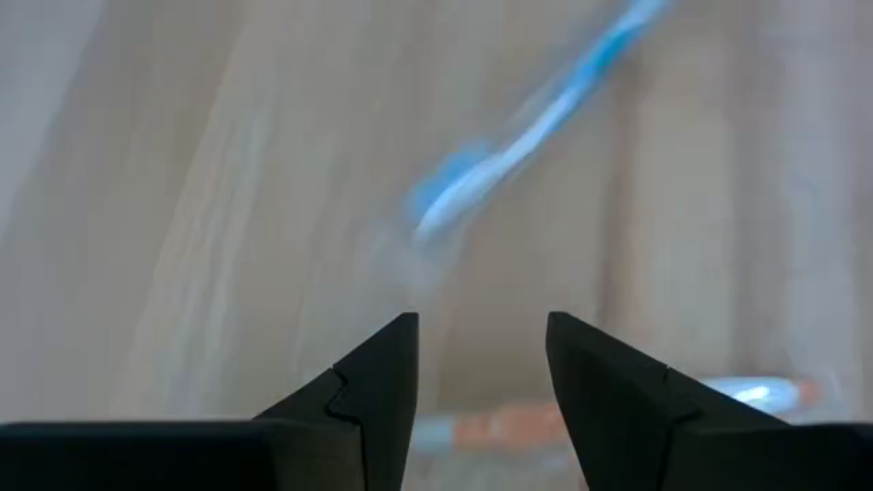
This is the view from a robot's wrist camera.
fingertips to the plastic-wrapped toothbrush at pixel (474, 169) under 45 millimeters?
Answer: no
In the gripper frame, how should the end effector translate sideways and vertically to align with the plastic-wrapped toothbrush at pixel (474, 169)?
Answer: right 2 millimeters and up 29 millimeters
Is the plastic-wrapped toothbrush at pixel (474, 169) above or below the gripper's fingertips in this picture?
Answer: above
